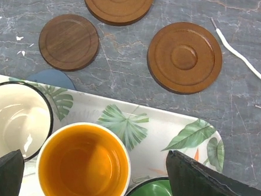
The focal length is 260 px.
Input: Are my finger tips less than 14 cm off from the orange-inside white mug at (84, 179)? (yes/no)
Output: No.
